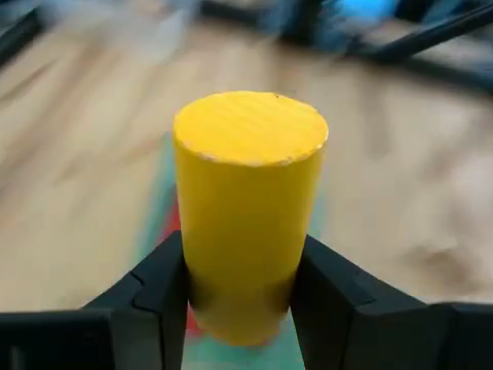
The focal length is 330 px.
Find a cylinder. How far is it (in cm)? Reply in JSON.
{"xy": [249, 134], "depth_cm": 6.7}
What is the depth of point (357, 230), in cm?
34.2
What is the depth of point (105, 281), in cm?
26.8
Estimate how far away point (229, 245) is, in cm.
7.1
